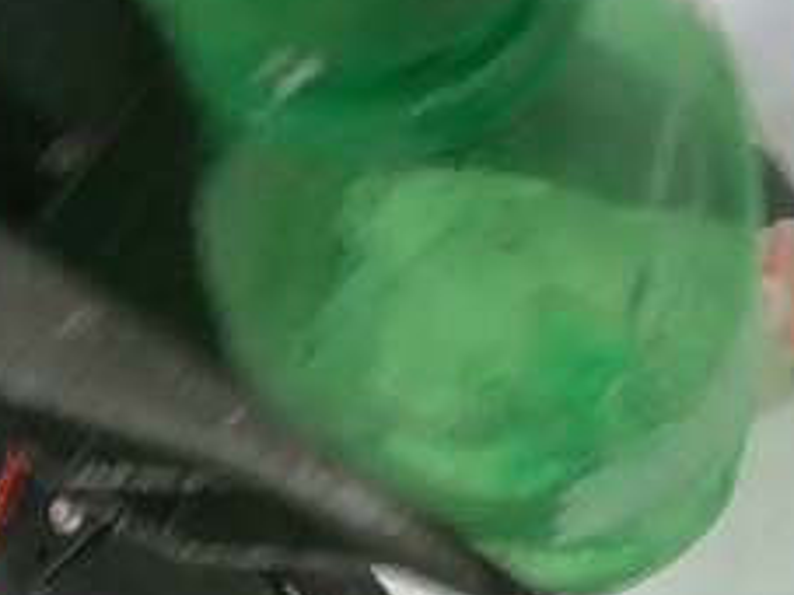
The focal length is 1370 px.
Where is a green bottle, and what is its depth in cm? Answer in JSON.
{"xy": [480, 197], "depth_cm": 11.6}
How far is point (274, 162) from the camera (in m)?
0.121
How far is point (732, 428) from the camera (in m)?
0.168
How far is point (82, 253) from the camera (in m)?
0.206
